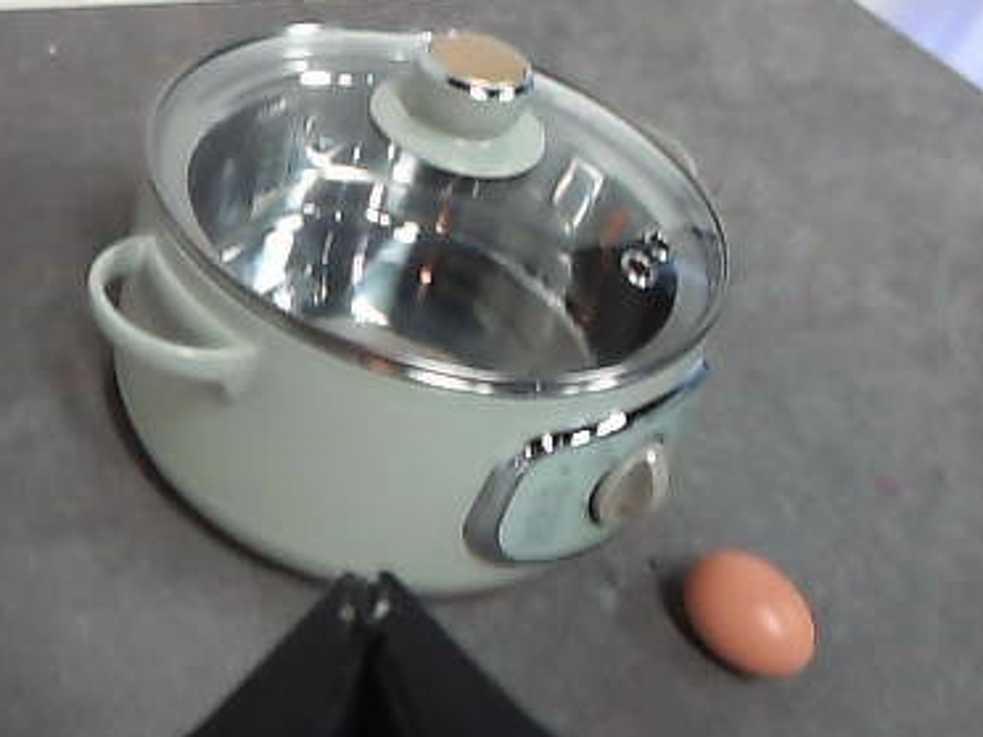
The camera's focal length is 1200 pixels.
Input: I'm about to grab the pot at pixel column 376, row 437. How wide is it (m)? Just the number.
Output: 0.211
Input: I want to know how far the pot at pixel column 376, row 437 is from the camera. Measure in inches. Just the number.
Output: 16.3
